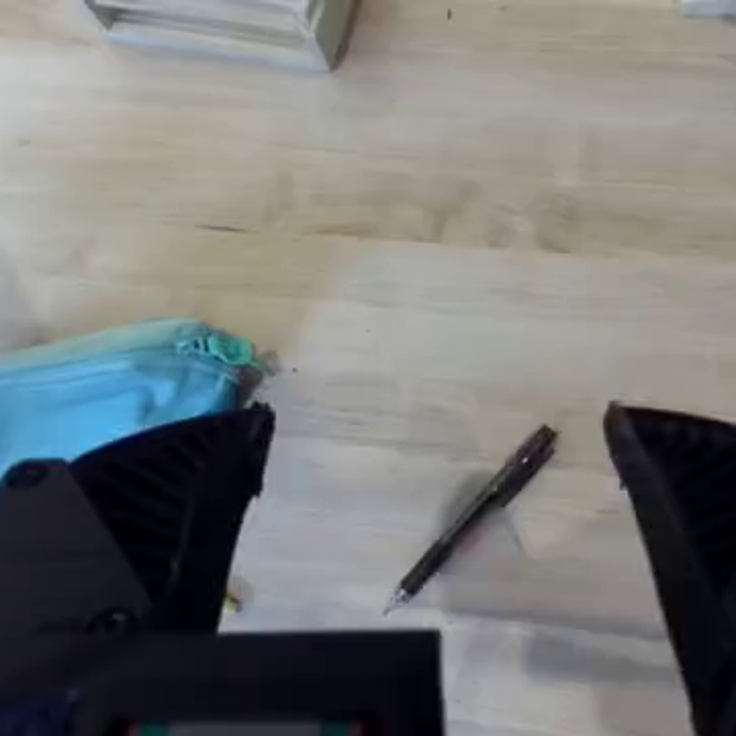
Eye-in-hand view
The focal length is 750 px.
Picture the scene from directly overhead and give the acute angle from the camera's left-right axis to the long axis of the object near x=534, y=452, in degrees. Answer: 46 degrees
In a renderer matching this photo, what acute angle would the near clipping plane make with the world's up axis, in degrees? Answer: 72 degrees
